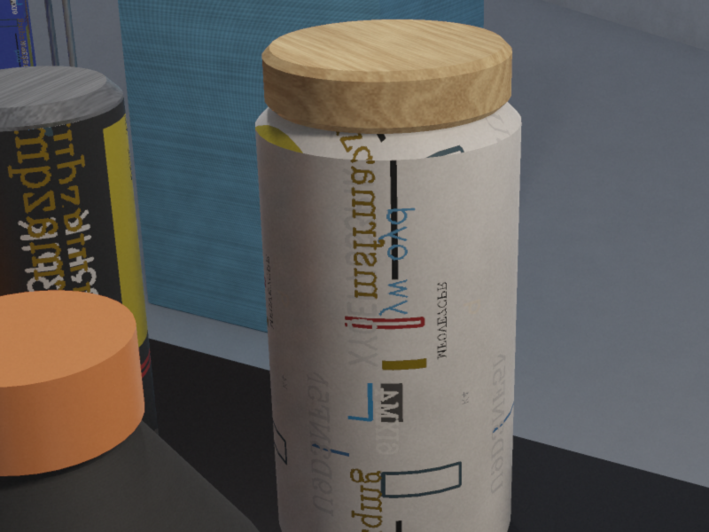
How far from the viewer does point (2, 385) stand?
0.153 metres

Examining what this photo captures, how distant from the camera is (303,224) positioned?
298 mm

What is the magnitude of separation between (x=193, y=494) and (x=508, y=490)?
183 mm

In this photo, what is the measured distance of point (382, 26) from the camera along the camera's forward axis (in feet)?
1.073

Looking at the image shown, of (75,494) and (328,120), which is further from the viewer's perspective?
(328,120)

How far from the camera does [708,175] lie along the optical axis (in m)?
2.673

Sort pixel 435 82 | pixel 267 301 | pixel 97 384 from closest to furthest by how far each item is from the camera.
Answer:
pixel 97 384 < pixel 435 82 < pixel 267 301

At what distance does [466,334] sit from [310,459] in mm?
56

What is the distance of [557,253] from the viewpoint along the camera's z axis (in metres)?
2.282

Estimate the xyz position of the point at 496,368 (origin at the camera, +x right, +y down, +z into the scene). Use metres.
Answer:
(0.037, 0.027, 0.320)

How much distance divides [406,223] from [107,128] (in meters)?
0.087

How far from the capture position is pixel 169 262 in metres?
2.054

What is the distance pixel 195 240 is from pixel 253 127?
0.815ft

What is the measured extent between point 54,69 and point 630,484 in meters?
0.215

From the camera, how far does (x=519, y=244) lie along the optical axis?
2.328 m

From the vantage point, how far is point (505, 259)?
1.020ft

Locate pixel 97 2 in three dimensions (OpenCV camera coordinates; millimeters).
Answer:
(-1019, -1044, 4807)

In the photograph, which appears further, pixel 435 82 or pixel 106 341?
pixel 435 82

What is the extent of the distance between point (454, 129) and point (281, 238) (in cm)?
5.2

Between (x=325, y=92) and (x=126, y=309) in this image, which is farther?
(x=325, y=92)

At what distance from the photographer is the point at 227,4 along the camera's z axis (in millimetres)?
1805

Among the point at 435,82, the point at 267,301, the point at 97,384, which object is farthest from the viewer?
the point at 267,301

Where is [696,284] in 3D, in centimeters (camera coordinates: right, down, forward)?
(60.0, 3.2, 213.3)
